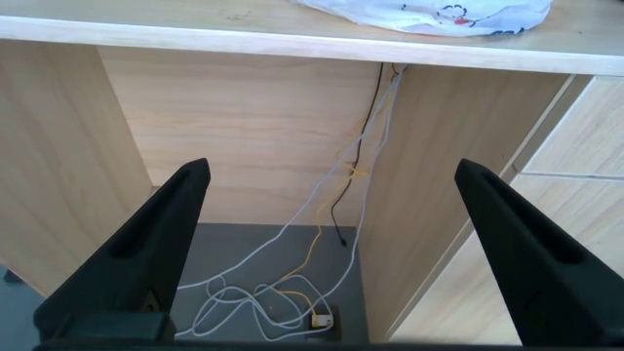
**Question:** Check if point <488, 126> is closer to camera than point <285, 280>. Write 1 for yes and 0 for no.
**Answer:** 1

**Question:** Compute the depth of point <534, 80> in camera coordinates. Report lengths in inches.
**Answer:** 15.5 inches from the camera.

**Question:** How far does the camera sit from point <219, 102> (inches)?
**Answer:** The depth is 35.3 inches.

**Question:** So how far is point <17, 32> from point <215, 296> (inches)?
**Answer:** That's roughly 40.5 inches.

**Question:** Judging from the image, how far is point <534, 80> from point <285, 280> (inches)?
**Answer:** Just about 38.3 inches.

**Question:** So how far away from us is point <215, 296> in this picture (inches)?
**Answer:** The camera is 43.7 inches from point <215, 296>.

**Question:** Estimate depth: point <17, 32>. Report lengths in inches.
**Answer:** Looks like 8.6 inches.

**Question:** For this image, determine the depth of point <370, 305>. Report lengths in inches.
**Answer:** Around 41.4 inches.

